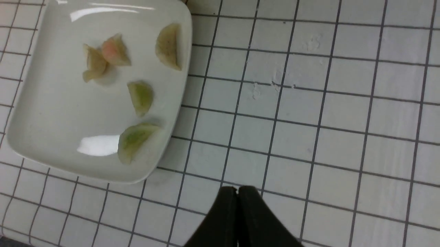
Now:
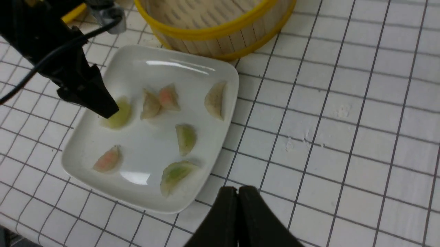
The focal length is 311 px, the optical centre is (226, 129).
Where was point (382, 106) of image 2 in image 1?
[358, 30]
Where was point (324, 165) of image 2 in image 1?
[297, 108]
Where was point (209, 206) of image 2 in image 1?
[176, 170]
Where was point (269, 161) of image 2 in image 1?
[236, 113]
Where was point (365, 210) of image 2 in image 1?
[346, 152]
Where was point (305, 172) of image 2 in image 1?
[276, 119]
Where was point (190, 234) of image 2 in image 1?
[161, 205]
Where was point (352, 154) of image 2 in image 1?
[327, 91]
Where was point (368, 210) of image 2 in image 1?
[349, 151]
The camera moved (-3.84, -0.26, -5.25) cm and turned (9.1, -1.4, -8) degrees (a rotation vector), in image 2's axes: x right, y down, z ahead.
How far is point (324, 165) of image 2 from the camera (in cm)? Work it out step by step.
Match in image 1: (297, 108)
Lens distortion: small
Corrected for the turn = (297, 108) rotated by (-9.1, 1.4, 8) degrees = (304, 168)
Parallax in x = 304 - 324 = -20 px
Pixels from centre = 304 - 226 = 78 px
Depth = (focal length · move right - pixels from centre · move ahead) / parallax = (311 · (-3.84) - 78 · (-5.25)) / (-20) = (-1194.24 - (-409.5)) / (-20) = -784.74 / (-20) = 39.2 cm
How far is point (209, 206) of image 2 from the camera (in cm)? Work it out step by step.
Match in image 1: (176, 170)
Lens distortion: small
Corrected for the turn = (176, 170) rotated by (-9.1, 1.4, 8) degrees = (173, 214)
Parallax in x = 173 - 209 = -36 px
Pixels from centre = 173 - 226 = -53 px
Depth = (focal length · move right - pixels from centre · move ahead) / parallax = (311 · (-3.84) - (-53) · (-5.25)) / (-36) = (-1194.24 - 278.25) / (-36) = -1472.49 / (-36) = 40.9 cm
